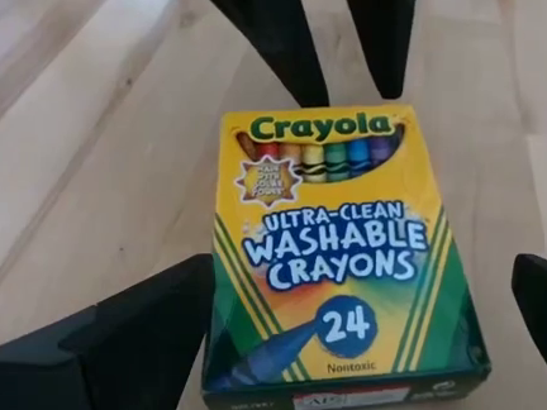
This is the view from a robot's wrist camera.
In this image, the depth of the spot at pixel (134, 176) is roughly 171mm.
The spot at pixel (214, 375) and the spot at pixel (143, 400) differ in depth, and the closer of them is the spot at pixel (143, 400).
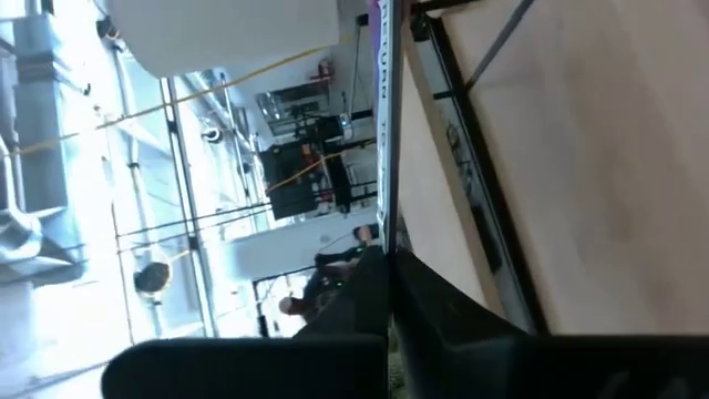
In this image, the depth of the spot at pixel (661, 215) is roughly 265mm.
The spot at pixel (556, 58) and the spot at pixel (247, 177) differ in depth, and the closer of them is the spot at pixel (556, 58).
